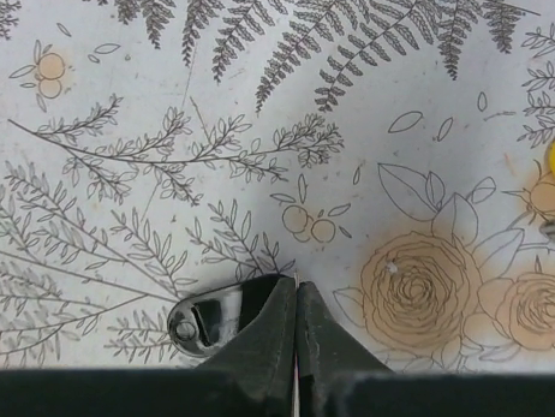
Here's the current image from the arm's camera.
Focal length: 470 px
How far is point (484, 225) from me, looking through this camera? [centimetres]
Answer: 15.3 cm
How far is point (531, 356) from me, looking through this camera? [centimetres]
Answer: 14.9 cm
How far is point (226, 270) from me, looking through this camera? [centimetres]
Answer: 16.4 cm
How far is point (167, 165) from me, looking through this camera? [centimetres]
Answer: 16.8 cm
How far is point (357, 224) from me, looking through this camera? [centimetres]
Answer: 15.8 cm
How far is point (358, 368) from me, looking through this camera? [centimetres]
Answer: 7.8 cm
